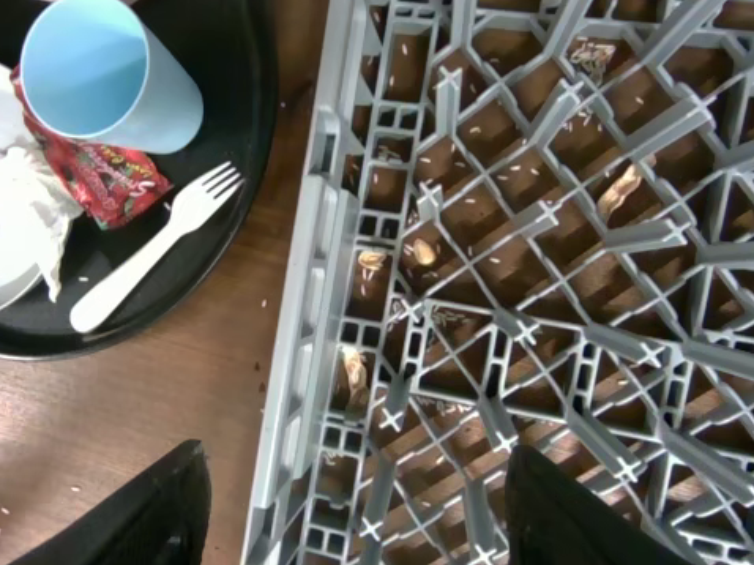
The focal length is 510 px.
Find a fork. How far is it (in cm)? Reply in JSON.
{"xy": [201, 198], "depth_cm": 34.1}
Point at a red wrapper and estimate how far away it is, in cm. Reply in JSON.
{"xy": [117, 185], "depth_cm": 34.0}
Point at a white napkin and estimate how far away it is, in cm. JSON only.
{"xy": [18, 193], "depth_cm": 34.7}
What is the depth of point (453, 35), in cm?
29.3
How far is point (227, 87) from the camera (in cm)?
34.5
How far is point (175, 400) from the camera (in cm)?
35.9
